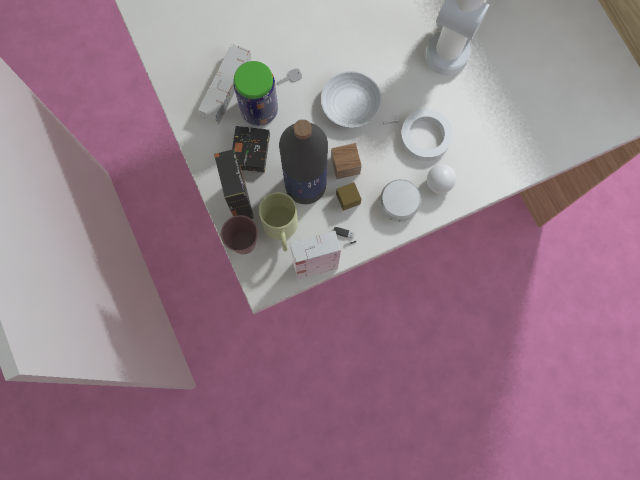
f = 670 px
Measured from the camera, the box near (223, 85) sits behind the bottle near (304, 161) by 0.26 metres.
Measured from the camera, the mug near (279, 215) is 1.40 metres away.
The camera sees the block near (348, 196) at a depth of 1.38 metres.
